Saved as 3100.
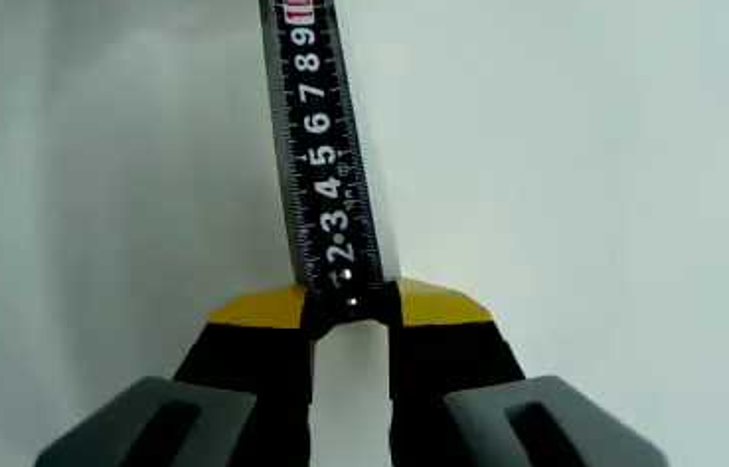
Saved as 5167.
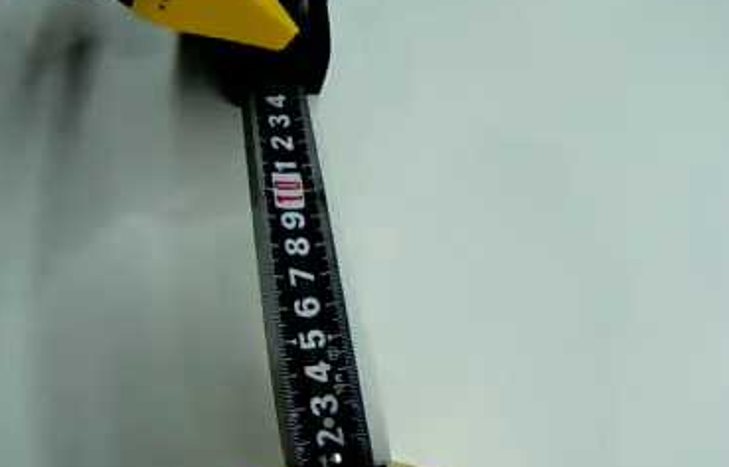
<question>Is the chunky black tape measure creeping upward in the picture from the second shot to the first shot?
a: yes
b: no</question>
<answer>a</answer>
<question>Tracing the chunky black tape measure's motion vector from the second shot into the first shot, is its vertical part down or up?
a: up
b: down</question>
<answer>a</answer>
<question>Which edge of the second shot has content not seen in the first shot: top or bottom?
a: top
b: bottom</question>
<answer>a</answer>
